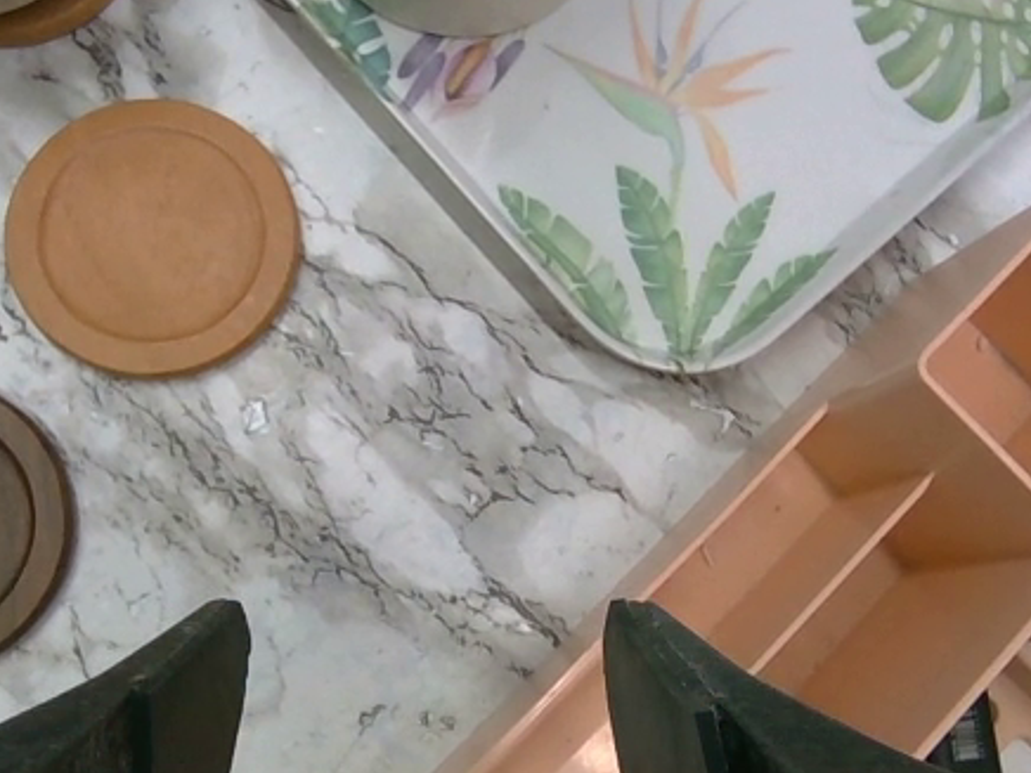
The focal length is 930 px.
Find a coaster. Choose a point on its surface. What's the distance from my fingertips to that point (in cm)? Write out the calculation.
Where the fingertips would meet: pixel (425, 617), depth: about 14.9 cm
Coaster: pixel (150, 216), depth: about 28.9 cm
Forward = object depth - fingertip depth = 28.9 - 14.9 = 14.0 cm
Right of the fingertips: about -9.2 cm
Down from the fingertips: about -10.8 cm
Straight-line distance = sqrt(forward^2 + right^2 + down^2) = sqrt(14.0^2 + (-9.2)^2 + (-10.8)^2) = 19.9 cm
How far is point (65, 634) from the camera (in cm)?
27.9
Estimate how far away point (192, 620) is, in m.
0.132
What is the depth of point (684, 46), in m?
0.314
